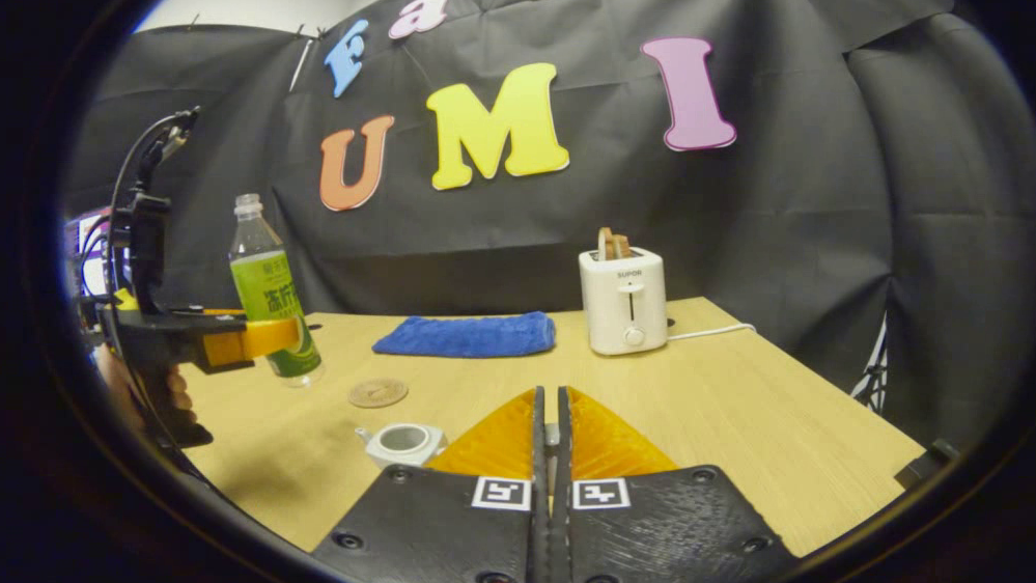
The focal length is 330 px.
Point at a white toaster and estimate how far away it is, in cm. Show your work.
Location: (620, 280)
Opposite edges: (582, 304), (665, 297)
Size in pixels = √((665 − 582)² + (304 − 297)²) = 83 px
Real size ≈ 12.7 cm
Depth = focal length × real size / size in pixels = 330 × 12.7 / 83 = 50.5 cm
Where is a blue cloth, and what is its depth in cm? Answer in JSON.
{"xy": [500, 335], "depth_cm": 58.7}
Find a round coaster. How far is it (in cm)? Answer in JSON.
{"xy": [381, 392], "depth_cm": 37.1}
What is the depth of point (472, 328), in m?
0.622
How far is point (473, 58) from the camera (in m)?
0.768
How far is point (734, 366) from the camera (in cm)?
37.4
